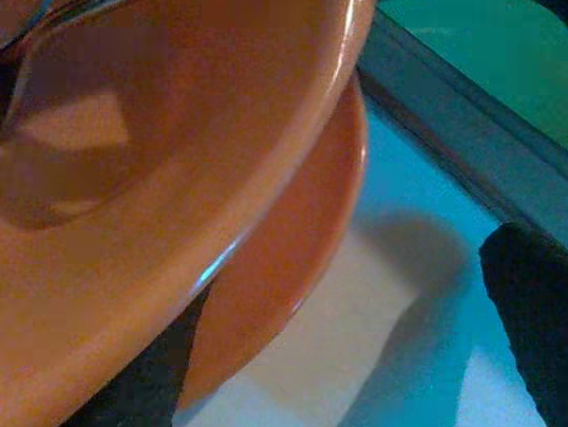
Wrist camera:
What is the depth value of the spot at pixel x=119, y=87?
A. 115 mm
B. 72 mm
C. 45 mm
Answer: A
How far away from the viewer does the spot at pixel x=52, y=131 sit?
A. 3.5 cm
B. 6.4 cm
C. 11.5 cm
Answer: C
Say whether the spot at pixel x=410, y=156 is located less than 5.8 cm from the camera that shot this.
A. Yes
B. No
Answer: B
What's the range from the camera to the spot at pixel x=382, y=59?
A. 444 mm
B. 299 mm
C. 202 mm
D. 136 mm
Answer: D
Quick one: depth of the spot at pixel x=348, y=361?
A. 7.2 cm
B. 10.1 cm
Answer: B
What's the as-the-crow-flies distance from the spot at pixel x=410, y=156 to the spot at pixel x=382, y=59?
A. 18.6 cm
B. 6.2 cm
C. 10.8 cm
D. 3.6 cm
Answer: D
